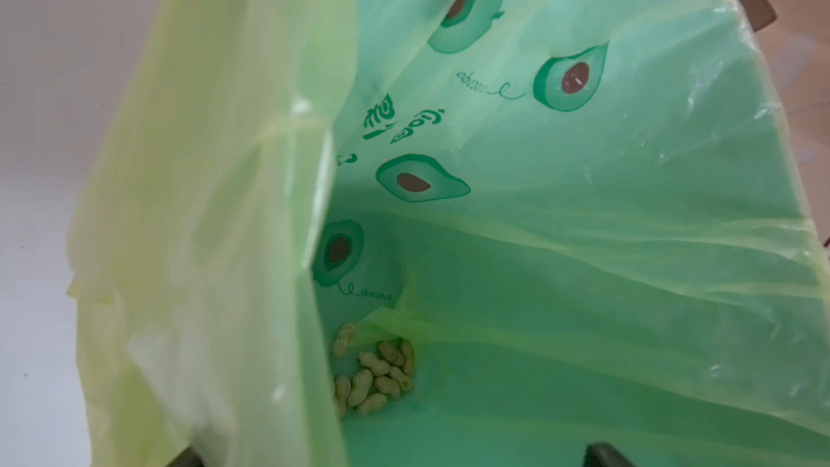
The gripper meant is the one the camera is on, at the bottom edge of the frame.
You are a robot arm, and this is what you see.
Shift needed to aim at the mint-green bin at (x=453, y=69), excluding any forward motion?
Right: 2.1 centimetres; up: 7.1 centimetres.
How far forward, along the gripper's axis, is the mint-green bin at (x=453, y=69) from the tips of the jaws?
Around 11.0 centimetres.
